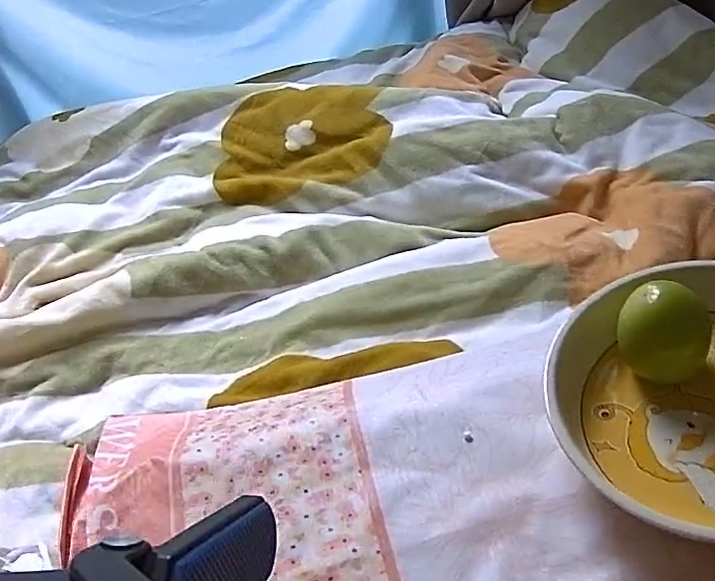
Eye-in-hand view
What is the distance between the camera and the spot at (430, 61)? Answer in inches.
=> approximately 47.4 inches
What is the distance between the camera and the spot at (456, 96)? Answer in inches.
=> approximately 39.5 inches
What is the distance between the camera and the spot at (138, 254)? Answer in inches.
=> approximately 36.5 inches
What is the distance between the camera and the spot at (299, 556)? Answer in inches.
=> approximately 14.1 inches
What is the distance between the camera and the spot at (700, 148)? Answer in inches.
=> approximately 33.1 inches
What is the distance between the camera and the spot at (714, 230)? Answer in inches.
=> approximately 29.7 inches
